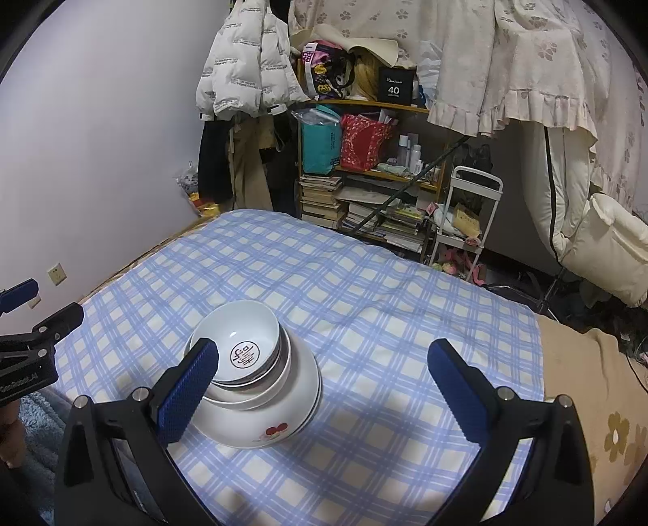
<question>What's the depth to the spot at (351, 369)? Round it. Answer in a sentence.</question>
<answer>Seen from the camera, the spot at (351, 369) lies at a depth of 33 cm.</answer>
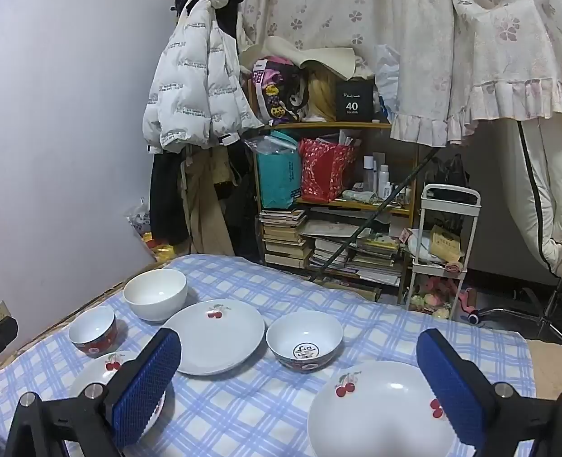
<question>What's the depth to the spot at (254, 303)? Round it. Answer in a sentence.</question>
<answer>Seen from the camera, the spot at (254, 303) lies at a depth of 54 cm.</answer>
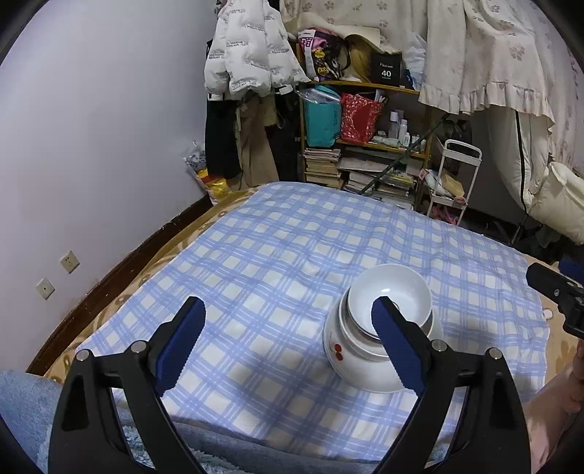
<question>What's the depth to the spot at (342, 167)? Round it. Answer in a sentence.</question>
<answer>Seen from the camera, the spot at (342, 167) lies at a depth of 117 cm.</answer>
